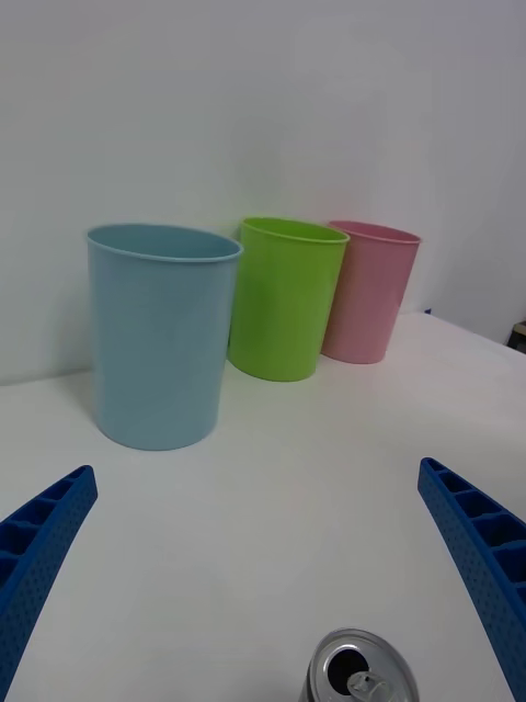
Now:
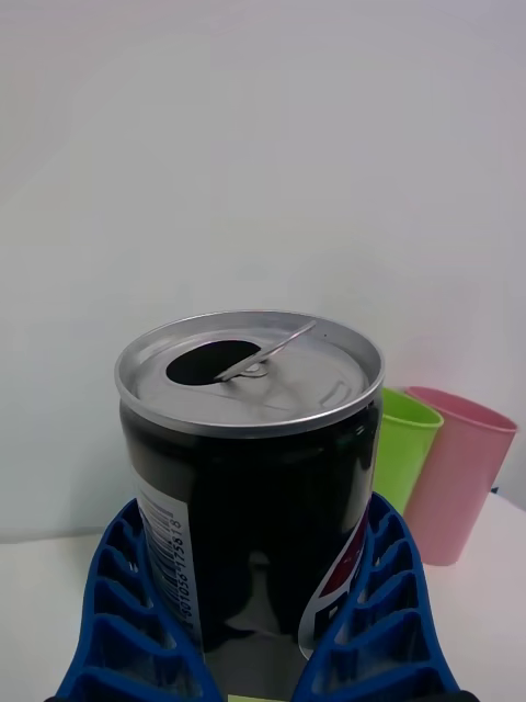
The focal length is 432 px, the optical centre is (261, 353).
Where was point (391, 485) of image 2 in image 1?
[311, 296]
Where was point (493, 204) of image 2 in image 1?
[393, 25]
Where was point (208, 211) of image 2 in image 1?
[107, 66]
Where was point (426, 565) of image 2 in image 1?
[356, 365]
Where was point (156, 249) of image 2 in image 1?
[67, 112]
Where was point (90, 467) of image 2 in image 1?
[60, 317]
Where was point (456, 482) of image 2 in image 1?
[371, 292]
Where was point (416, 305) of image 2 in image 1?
[328, 141]
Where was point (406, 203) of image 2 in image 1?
[301, 35]
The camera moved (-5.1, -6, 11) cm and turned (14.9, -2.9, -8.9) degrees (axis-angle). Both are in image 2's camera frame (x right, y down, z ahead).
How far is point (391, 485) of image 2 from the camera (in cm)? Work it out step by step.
Same point in image 1: (311, 296)
Lens distortion: small
Corrected for the turn = (311, 296) rotated by (-14.9, 2.9, 8.9) degrees = (333, 419)
Parallax in y = 419 - 485 = -66 px
Pixels from centre = 419 - 353 = 66 px
Depth = (focal length * move down - pixels from centre * move ahead) / parallax = (432 * (-6) - 66 * 11) / (-66) = (-2592 - 726) / (-66) = -3318 / (-66) = 50.3 cm
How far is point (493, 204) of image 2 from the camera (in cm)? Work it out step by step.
Same point in image 1: (393, 25)
Lens distortion: small
Corrected for the turn = (393, 25) rotated by (-14.9, 2.9, 8.9) degrees = (433, 193)
Parallax in x = 433 - 493 = -60 px
Pixels from centre = 433 - 261 = 172 px
Depth = (focal length * move right - pixels from centre * move ahead) / parallax = (432 * (-5.1) - 172 * 11) / (-60) = (-2203.2 - 1892) / (-60) = -4095.2 / (-60) = 68.3 cm
